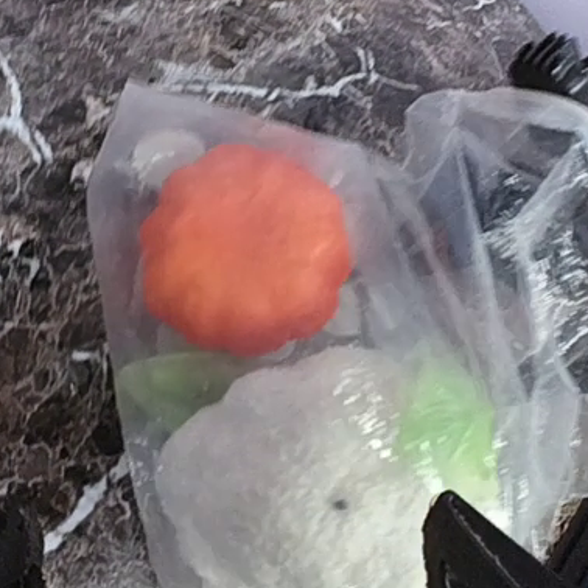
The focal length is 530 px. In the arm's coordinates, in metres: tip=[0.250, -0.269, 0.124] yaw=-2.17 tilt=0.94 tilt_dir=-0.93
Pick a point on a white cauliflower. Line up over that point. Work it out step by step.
White cauliflower: pixel (293, 532)
Where the gripper would land: (115, 505)
Offset right in the picture ≈ 0.026 m
Offset up in the picture ≈ -0.005 m
Picture right, in the arm's axes = (cos(yaw), sin(yaw)) = (cos(-2.17), sin(-2.17)) = (-0.564, -0.826)
Picture up, in the arm's axes = (-sin(yaw), cos(yaw)) = (0.826, -0.564)
Move = offset right × picture right + offset up × picture up = 0.026 × (-0.564, -0.826) + (-0.005) × (0.826, -0.564) = (-0.019, -0.019) m
Target = tip + move = (0.250, -0.269) + (-0.019, -0.019) = (0.231, -0.288) m
Length of the move = √((-0.019)² + (-0.019)²) = 0.027 m
Lined up before the move (within 0.02 m)? 0.027 ≥ 0.02, so no
